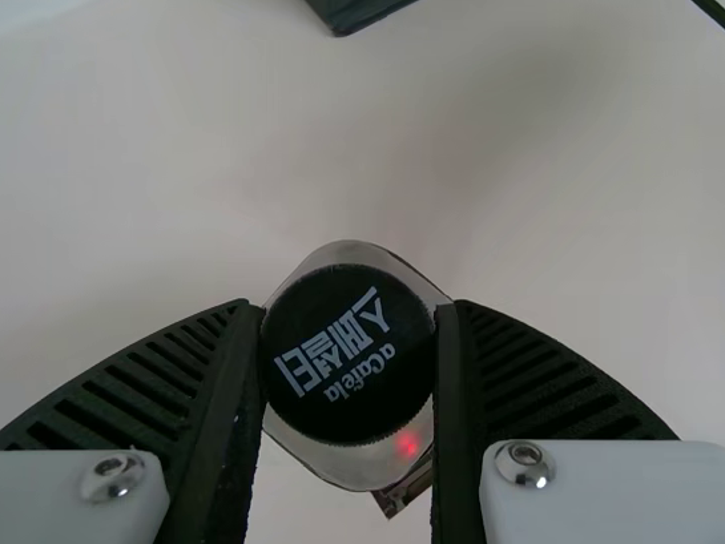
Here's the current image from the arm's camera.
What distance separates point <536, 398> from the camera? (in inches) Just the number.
3.5
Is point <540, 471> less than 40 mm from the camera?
No.
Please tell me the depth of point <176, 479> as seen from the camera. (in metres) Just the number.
0.075
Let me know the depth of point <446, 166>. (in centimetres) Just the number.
36.6
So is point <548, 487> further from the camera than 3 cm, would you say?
Yes.
